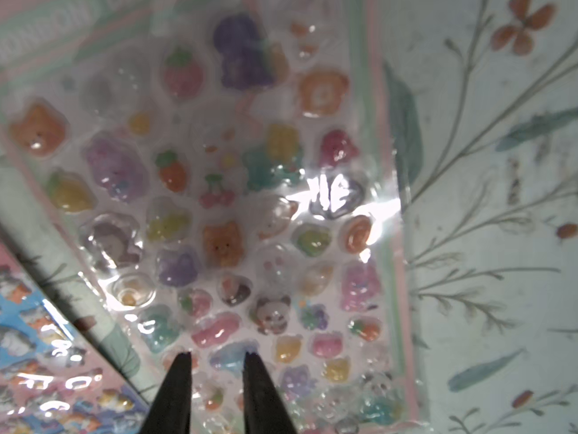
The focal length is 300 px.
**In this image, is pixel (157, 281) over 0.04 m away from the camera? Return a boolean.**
true

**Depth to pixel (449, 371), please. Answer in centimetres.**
14.4 cm

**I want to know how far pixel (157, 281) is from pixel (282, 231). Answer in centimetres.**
4.2 cm

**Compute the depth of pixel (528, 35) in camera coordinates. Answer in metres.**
0.087 m

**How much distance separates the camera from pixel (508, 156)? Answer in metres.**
0.102 m

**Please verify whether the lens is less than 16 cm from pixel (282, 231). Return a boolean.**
true

